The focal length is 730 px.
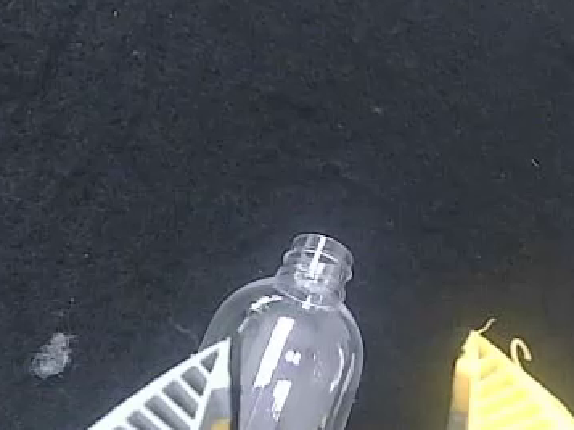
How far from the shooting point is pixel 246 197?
233 mm

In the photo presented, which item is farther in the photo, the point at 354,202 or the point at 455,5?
the point at 455,5

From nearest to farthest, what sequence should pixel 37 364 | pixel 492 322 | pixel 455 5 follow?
pixel 37 364, pixel 492 322, pixel 455 5

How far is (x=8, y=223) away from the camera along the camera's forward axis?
20.9 centimetres

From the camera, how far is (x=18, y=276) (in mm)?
203

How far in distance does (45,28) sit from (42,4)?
0.010 meters

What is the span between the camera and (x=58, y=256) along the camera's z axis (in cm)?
20.8

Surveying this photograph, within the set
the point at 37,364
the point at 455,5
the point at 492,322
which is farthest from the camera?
the point at 455,5

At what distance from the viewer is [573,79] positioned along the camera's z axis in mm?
304

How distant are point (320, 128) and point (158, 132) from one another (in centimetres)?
5.6

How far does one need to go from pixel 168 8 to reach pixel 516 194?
14.0cm

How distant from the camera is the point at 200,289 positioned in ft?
0.707

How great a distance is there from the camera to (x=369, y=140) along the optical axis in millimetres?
258

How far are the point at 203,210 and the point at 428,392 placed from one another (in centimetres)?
8.9

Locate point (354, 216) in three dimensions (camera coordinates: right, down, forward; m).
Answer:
(0.022, 0.001, 0.241)

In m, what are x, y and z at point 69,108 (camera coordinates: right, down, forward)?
(-0.066, -0.032, 0.230)

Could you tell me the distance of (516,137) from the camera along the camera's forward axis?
0.279 m

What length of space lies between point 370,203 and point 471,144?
5.3cm

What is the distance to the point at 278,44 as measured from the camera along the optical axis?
0.266m

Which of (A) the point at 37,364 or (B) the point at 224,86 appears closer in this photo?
(A) the point at 37,364

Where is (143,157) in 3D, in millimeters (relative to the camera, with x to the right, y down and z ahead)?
(-44, -18, 230)

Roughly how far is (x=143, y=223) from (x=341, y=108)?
8.4cm

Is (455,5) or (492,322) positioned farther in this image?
(455,5)
